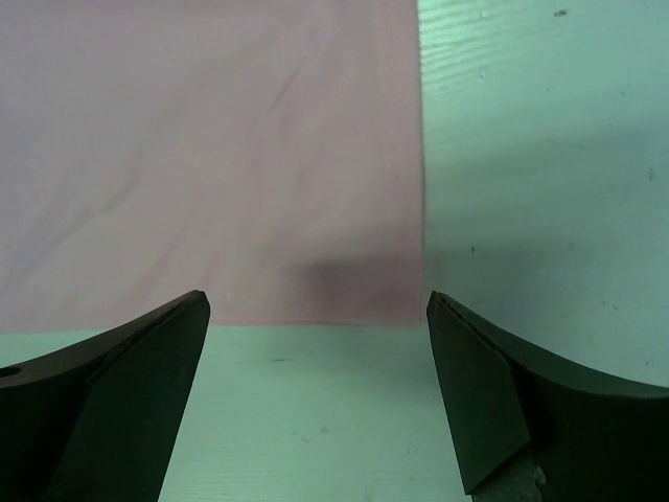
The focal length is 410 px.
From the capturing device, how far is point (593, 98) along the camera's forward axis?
6.32 inches

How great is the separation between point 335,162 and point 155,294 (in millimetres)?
133

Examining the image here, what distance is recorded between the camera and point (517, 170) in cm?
17.5

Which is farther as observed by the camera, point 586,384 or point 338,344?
point 338,344

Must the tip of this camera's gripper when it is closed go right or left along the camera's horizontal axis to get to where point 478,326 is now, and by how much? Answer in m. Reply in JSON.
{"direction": "right", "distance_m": 0.044}

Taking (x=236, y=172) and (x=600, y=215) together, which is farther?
(x=236, y=172)

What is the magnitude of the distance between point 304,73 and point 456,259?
0.360ft

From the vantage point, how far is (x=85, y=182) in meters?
0.225

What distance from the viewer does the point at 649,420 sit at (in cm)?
4.7

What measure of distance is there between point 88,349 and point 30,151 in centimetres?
19.7

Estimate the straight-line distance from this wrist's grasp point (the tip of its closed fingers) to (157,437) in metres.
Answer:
0.066

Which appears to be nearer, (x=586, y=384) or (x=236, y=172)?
(x=586, y=384)

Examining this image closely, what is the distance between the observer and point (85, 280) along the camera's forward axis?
248 mm

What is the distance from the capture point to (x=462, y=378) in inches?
4.40

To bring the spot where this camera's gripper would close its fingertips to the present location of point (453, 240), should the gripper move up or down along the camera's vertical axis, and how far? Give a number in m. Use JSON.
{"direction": "up", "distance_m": 0.025}

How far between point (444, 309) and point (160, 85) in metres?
0.170

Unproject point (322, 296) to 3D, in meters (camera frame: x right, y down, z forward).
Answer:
(-0.007, 0.021, 0.215)

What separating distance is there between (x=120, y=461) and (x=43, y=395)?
0.109ft

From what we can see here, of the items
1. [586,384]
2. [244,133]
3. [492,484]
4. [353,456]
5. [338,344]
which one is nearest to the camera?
[586,384]

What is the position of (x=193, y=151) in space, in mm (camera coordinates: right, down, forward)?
(-71, -53, 205)

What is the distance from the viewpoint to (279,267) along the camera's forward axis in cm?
21.5

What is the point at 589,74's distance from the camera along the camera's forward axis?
15.8 cm

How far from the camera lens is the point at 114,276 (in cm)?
24.2

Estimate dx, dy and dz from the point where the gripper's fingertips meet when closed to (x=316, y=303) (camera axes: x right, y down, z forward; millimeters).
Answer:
(-4, 8, 68)

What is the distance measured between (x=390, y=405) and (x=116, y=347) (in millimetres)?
171

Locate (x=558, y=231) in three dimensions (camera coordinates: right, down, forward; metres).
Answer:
(0.099, -0.011, 0.179)

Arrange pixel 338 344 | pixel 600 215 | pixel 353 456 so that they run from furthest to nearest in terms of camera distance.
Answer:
1. pixel 353 456
2. pixel 338 344
3. pixel 600 215
